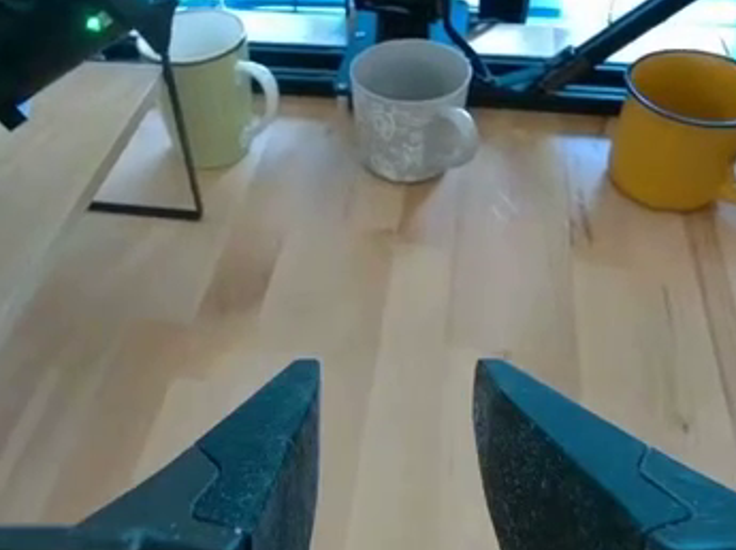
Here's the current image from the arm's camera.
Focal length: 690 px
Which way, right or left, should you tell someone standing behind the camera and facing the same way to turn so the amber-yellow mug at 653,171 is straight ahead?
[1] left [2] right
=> [2] right
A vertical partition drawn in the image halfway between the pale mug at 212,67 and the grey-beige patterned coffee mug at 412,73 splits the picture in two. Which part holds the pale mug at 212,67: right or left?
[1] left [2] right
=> [1] left
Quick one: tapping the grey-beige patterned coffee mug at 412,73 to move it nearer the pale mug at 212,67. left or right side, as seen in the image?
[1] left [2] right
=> [2] right
